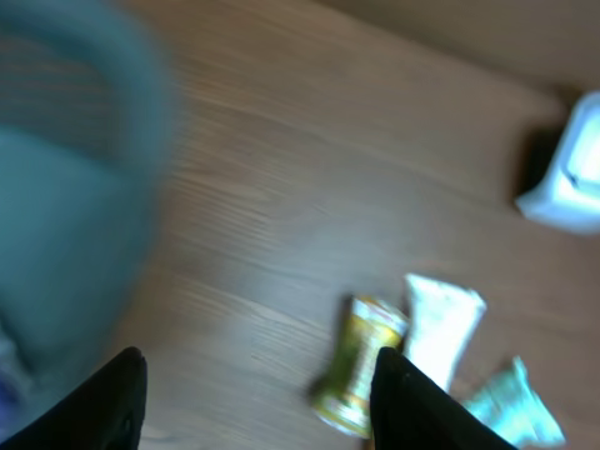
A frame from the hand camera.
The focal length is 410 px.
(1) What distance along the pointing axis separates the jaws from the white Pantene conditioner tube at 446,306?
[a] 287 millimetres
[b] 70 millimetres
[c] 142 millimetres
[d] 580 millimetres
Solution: [a] 287 millimetres
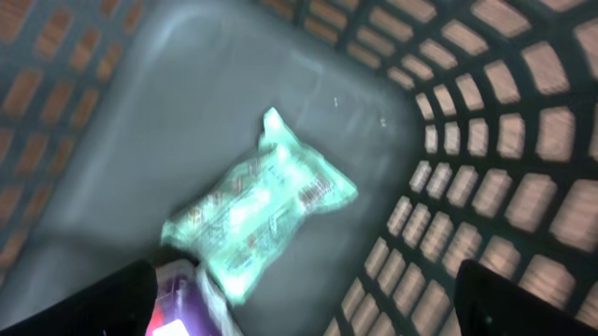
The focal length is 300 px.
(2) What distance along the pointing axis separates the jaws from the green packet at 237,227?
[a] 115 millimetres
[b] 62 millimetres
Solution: [a] 115 millimetres
